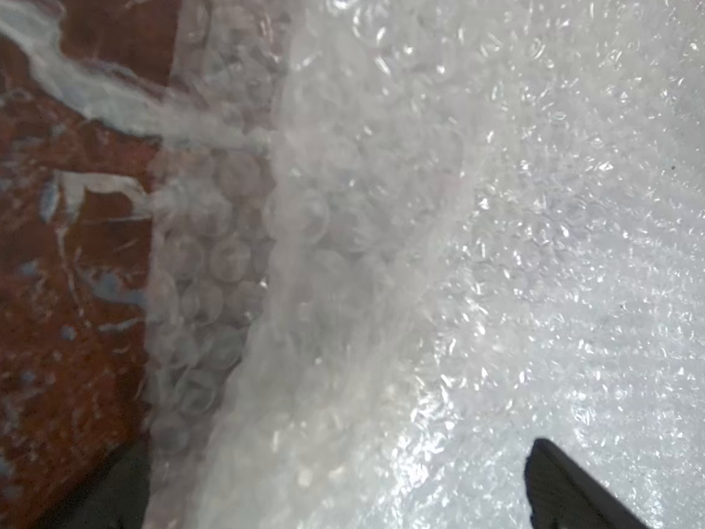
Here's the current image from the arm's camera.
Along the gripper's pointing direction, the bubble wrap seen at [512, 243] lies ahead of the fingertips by 69 millimeters.
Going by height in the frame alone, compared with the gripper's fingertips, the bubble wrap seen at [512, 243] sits higher.
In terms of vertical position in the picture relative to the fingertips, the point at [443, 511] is further down.
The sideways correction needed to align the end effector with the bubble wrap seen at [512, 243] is 65 millimeters to the right.
